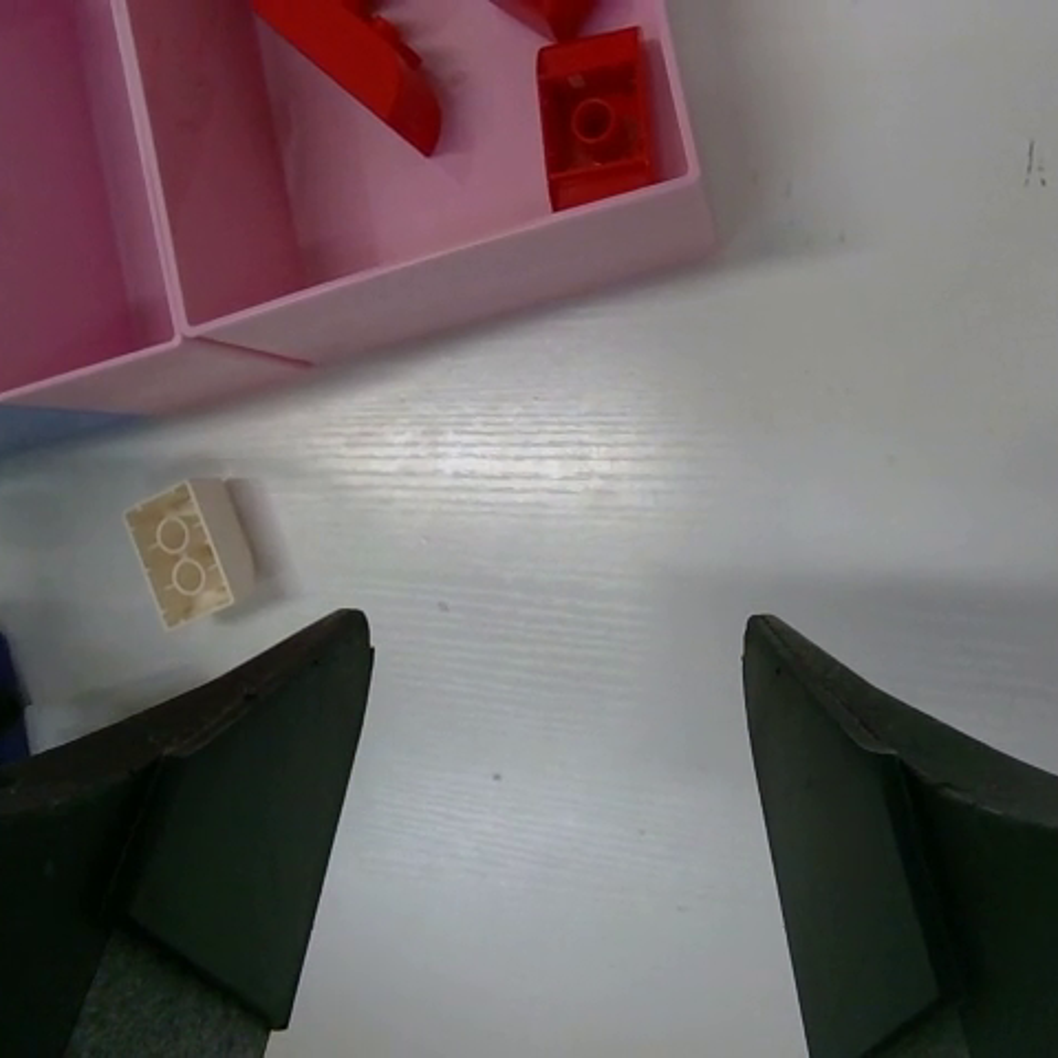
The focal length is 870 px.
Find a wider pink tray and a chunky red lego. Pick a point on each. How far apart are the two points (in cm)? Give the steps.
Wider pink tray: at (186, 225), depth ≈ 24.8 cm
Chunky red lego: at (594, 78), depth ≈ 25.6 cm
Difference across the image ≈ 12.7 cm
Depth difference = 25.6 - 24.8 = 0.8 cm
Total distance = sqrt(difference across the image^2 + depth difference^2) = sqrt(12.7^2 + 0.8^2) = 12.7 cm
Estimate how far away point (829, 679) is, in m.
0.109
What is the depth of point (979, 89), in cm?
25.3
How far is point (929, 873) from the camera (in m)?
0.067
